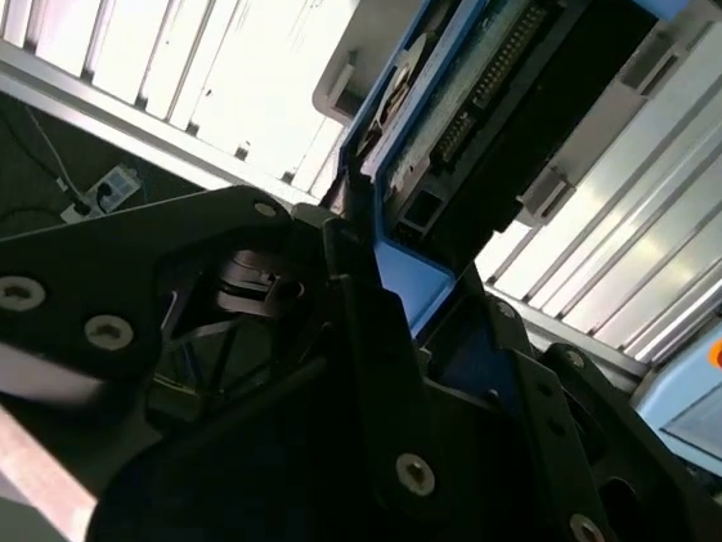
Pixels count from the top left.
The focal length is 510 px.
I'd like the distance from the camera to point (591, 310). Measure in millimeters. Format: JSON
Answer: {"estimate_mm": 470}
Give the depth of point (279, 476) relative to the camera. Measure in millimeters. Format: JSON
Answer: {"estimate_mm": 64}
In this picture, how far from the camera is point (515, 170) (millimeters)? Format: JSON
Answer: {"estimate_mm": 106}
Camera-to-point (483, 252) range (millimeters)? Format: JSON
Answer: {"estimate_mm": 439}
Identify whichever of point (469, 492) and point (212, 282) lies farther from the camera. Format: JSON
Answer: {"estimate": "point (212, 282)"}
